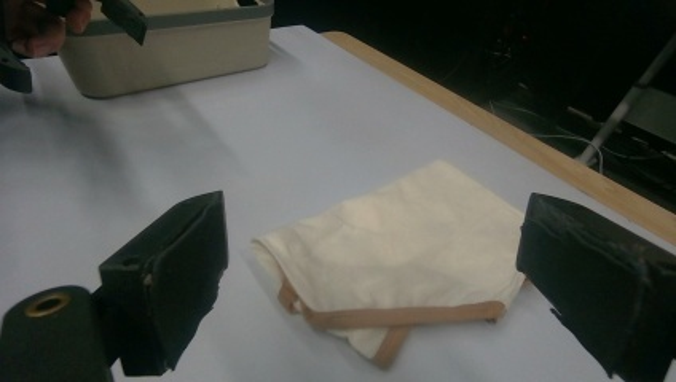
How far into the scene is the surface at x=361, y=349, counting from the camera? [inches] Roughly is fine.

8 in or so.

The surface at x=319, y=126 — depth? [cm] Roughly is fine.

Maybe 42 cm.

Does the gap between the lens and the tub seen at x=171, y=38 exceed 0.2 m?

Yes

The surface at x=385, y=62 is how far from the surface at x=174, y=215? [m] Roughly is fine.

Looks like 0.62 m.

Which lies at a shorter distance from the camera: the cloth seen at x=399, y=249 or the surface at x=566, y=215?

Should be the surface at x=566, y=215.

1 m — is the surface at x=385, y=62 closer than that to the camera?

Yes

